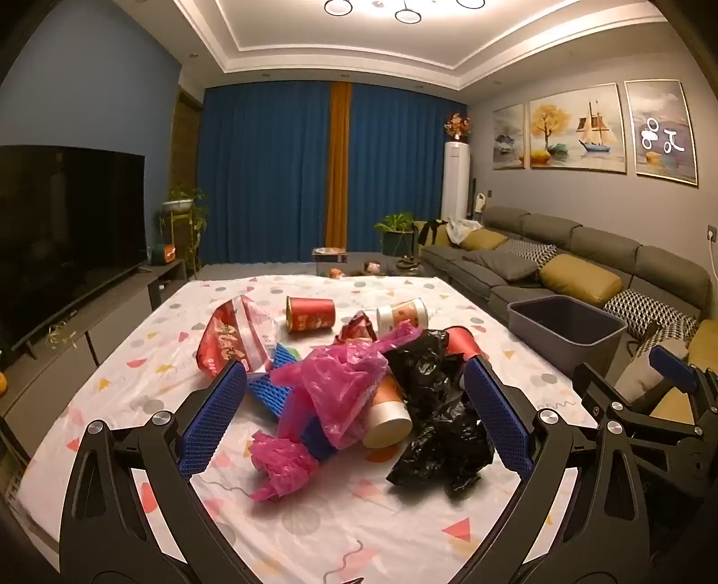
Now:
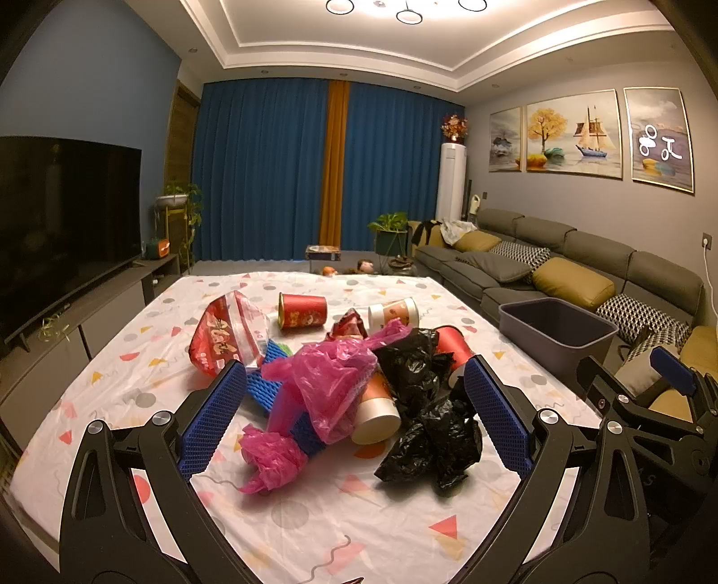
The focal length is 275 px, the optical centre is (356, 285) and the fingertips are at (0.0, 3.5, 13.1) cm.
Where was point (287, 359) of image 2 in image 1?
[296, 363]
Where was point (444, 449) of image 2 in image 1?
[456, 451]
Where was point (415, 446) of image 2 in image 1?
[427, 449]
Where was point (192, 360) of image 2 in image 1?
[200, 366]
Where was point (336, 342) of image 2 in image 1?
[346, 346]
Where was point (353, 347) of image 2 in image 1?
[363, 351]
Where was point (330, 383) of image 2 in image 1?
[341, 388]
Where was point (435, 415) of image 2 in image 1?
[447, 417]
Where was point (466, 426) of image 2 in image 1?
[478, 427]
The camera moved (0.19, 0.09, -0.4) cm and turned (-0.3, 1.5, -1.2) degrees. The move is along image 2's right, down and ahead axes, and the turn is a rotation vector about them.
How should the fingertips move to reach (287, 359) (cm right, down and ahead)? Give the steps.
Match in image 1: (296, 363)
Lens distortion: small
Without the rotation = (296, 363) rotated by (0.3, -1.5, 1.2) degrees = (287, 361)
Parallax in y = 361 - 359 = 2 px, too small to triangulate
Depth by eye ≈ 23.0 cm
Right of the camera ≈ -6.1 cm
Down from the camera ≈ 6.5 cm
From the fingertips = (right, down, depth) - fingertips = (-6.1, 6.5, 23.0) - (0.0, 3.5, 13.1) = (-6.1, 3.0, 9.9) cm
If I closed now, would that point be between the fingertips? no
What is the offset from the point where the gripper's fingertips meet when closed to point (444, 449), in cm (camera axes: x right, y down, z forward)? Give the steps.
Match in image 1: (456, 451)
Lens distortion: too large to triangulate
Depth by eye ≈ 19.8 cm
Right of the camera ≈ 7.6 cm
Down from the camera ≈ 14.2 cm
From the fingertips = (right, down, depth) - fingertips = (7.6, 14.2, 19.8) - (0.0, 3.5, 13.1) = (7.6, 10.7, 6.7) cm
If I closed now, would that point be between the fingertips? no
